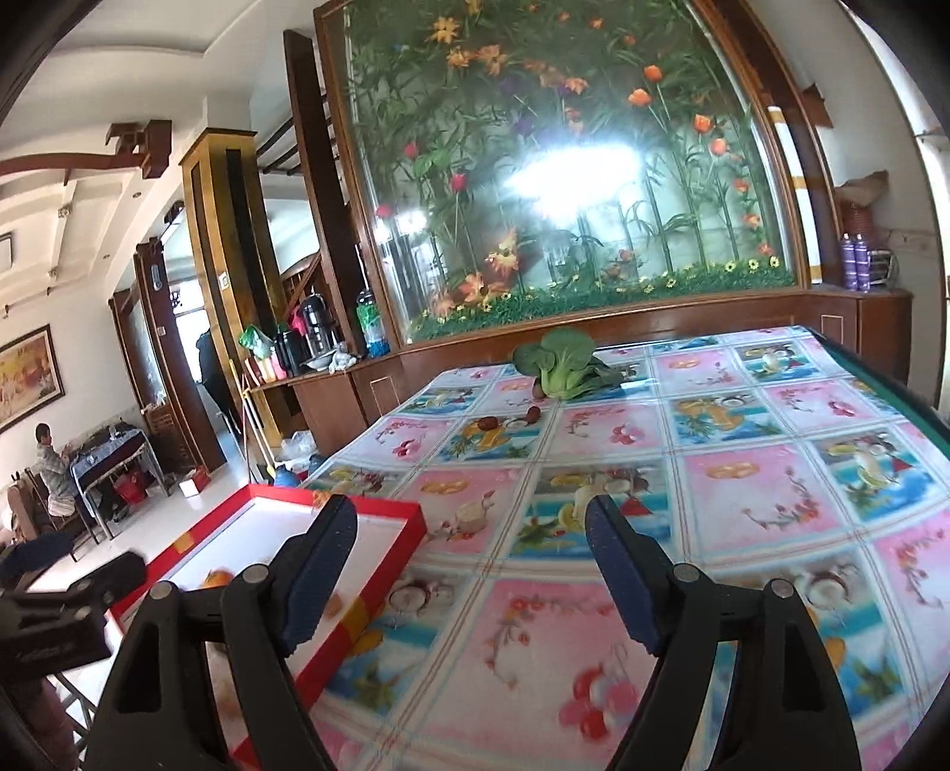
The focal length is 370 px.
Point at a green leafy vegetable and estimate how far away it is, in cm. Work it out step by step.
Position in the image: (561, 362)
Edge pixels: (549, 332), (581, 396)
Apparent size = √((581 - 549)² + (396 - 332)²) = 72 px
True size ≈ 10.2 cm
Distance from the camera = focal length × true size / apparent size = 370 × 10.2 / 72 = 52.4 cm
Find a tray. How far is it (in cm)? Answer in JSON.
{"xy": [380, 512], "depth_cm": 32.2}
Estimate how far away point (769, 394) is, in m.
0.348
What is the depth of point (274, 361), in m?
1.700
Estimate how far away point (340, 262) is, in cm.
158.0
